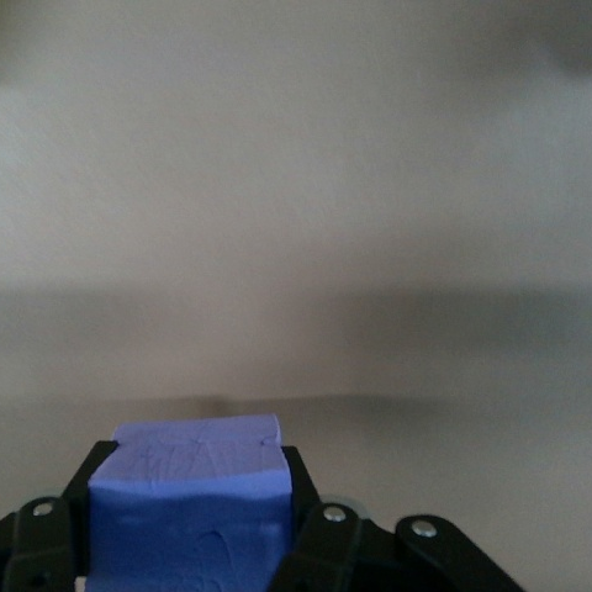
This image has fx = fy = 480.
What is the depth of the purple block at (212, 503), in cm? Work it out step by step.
Physical size ≈ 4.8 cm
Edge pixels: (90, 503), (290, 503)
Apparent size = 290 − 90 = 200 px
Depth = focal length × physical size / apparent size = 480 × 4.8 / 200 = 11.5 cm
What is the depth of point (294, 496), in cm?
12.7
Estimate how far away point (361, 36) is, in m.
0.21
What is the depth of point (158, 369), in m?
0.23
